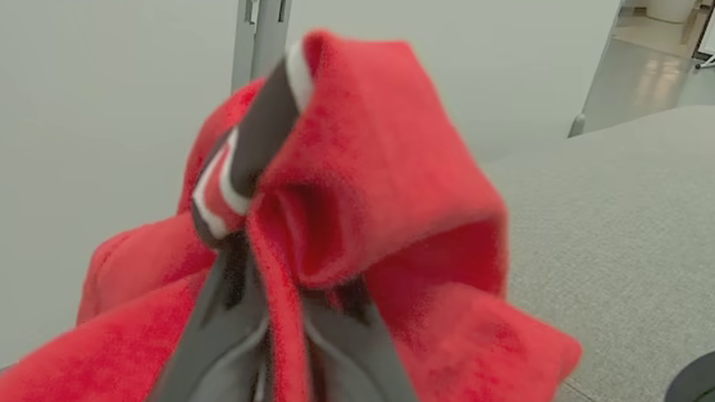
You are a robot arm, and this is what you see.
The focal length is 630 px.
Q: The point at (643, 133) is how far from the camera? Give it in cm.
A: About 101.2 centimeters.
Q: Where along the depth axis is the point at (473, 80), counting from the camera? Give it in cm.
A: Approximately 116.2 centimeters.
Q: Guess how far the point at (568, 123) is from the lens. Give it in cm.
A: The depth is 149.8 centimeters.
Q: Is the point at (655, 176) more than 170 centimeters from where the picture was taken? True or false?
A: false
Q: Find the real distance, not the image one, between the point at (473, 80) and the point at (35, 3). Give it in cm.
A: 77.8 centimeters or so.
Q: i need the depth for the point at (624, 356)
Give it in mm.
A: That's 479 millimeters.
